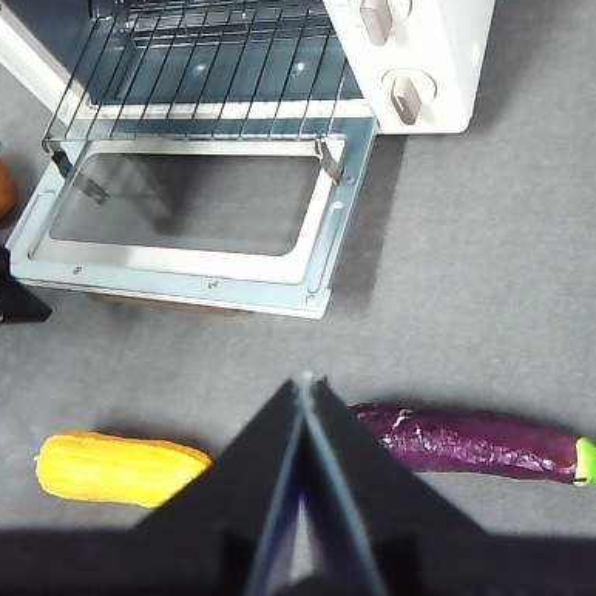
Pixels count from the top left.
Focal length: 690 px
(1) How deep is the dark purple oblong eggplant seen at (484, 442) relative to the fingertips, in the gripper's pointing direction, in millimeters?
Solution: 206mm.
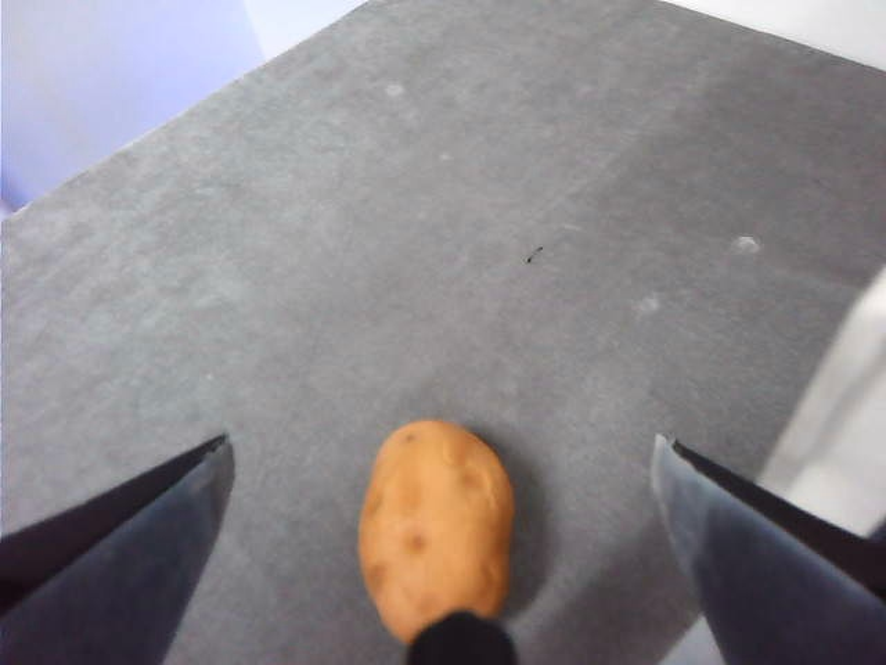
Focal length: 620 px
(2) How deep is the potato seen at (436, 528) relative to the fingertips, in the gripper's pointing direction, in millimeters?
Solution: 77mm.
